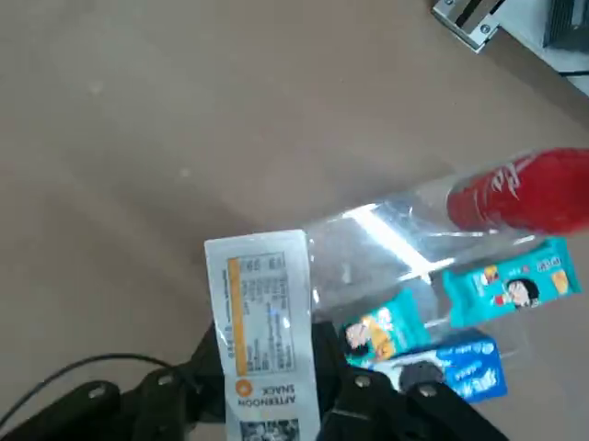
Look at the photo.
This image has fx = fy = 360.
From the viewpoint of this photo, the point at (42, 403) is 19.1 in away.
The estimated distance from the point at (129, 79) to the point at (186, 133) is 4.3 in.
From the point at (182, 313) to the point at (391, 24) it is 18.7 in.
For the point at (308, 41) versus the point at (426, 253), the deeper object is the point at (308, 41).
The range from the camera to the point at (186, 133) is 18.8 in.
The point at (129, 79) sits 19.0 in from the camera.
distance from the point at (42, 403) to the point at (426, 253) is roughly 21.3 in
The point at (391, 24) has a depth from the camera of 18.4 in.
